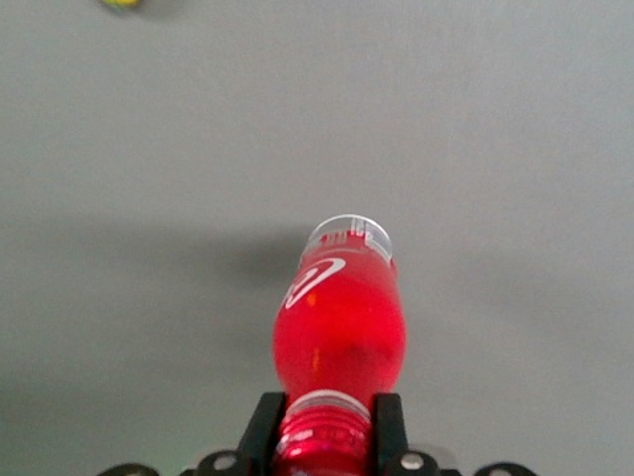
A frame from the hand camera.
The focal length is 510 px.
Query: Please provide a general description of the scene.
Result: A red bottle-shaped object with white markings is positioned between the black jaws of a gripper, against a plain grey surface. Soft shadows fall across the surface, and a small part of a yellow object is visible at the top edge towards the left.
Query: Report the depth value at the coke bottle @ 335,322.
Result: 15.9 cm
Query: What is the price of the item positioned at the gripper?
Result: The photograph does not reveal the price of that item.
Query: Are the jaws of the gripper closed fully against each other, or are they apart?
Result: The jaws are apart, with the red object between them.
